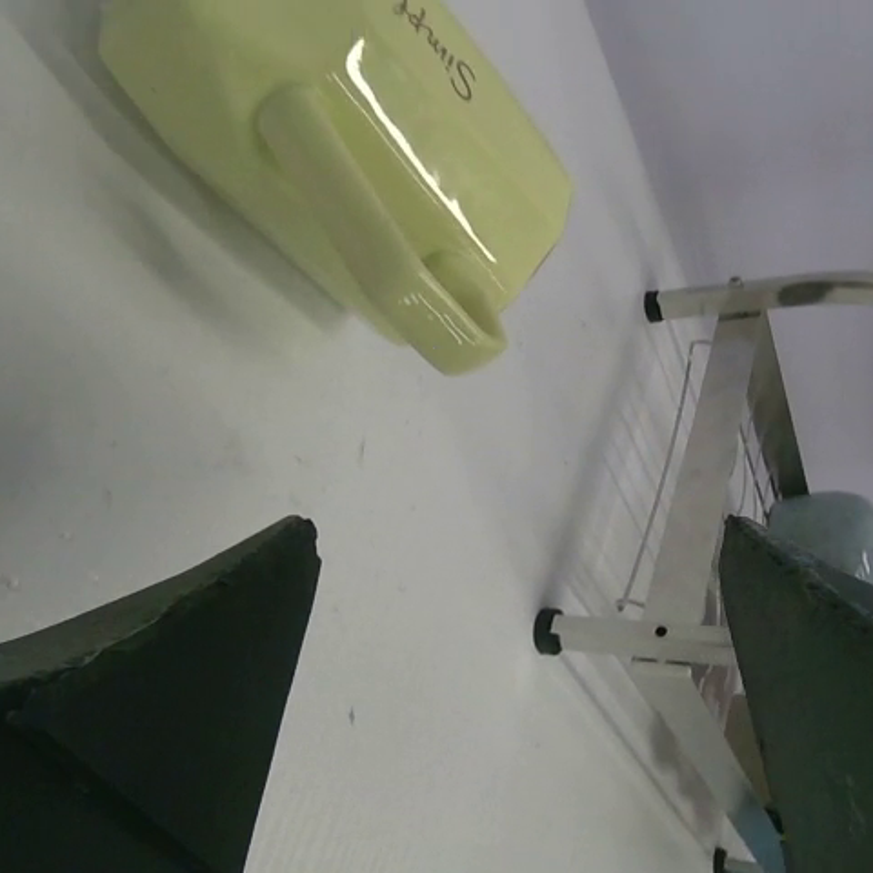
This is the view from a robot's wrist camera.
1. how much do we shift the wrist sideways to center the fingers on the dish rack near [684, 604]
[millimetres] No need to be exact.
79 mm to the right.
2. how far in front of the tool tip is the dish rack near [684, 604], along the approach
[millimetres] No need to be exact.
About 82 mm.
